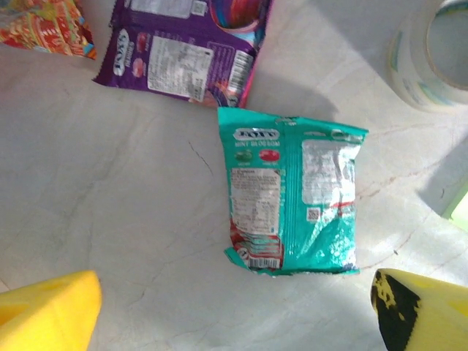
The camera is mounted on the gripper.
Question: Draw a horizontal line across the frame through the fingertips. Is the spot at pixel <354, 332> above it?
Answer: no

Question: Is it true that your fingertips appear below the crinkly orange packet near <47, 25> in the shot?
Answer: yes

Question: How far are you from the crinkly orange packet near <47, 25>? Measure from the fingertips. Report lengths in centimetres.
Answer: 28.1 cm

